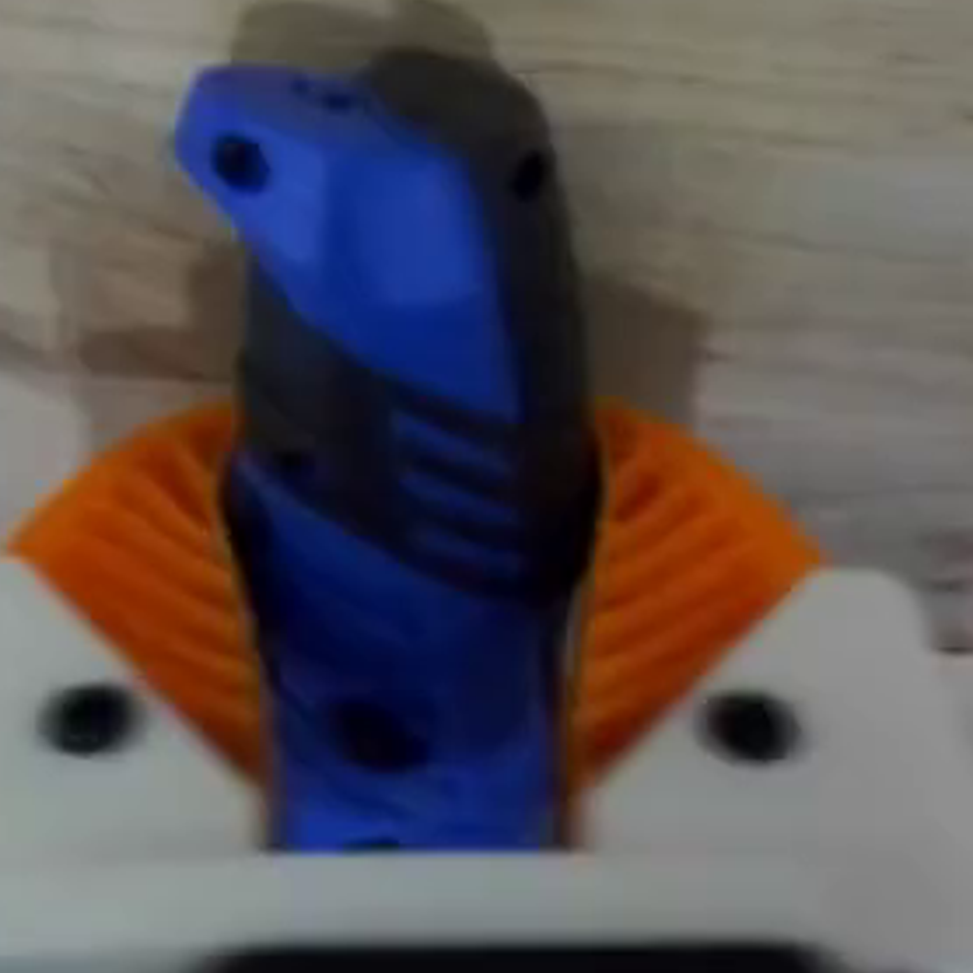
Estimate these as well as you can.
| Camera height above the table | 17.0 cm |
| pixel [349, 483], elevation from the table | 5.0 cm |
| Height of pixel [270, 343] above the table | 4.4 cm |
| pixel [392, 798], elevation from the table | 5.3 cm |
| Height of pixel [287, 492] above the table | 4.7 cm |
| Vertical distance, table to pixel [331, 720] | 5.0 cm |
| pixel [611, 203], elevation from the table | 0.0 cm |
